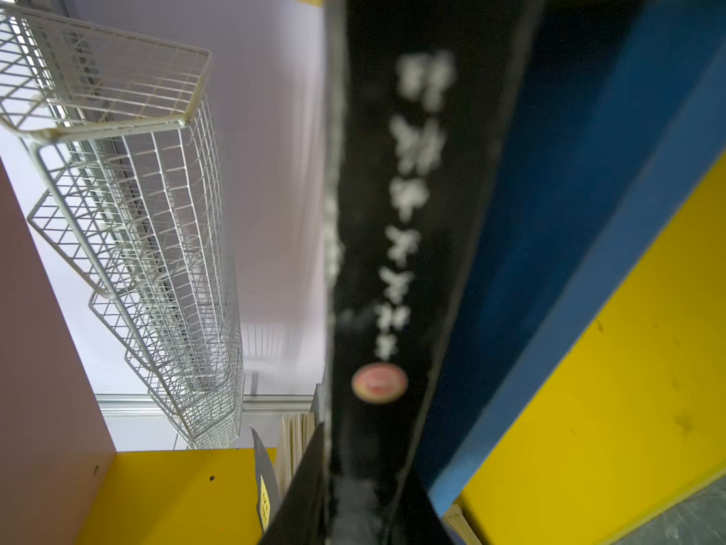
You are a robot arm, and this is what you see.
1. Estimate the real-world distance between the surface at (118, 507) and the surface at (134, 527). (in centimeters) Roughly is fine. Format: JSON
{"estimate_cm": 3}
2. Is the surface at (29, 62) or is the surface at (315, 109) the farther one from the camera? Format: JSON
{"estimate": "surface at (315, 109)"}
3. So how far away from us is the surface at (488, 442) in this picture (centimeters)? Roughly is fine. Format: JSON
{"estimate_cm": 9}
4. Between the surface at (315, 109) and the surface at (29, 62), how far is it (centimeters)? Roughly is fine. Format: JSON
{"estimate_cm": 21}
